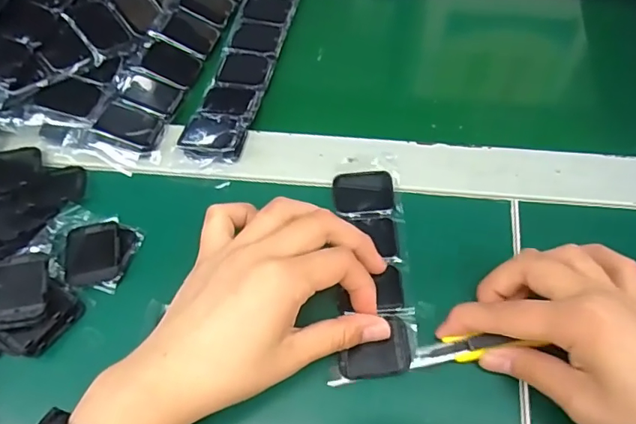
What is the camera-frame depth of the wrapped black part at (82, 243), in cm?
31.2
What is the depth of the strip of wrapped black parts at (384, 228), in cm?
31.0
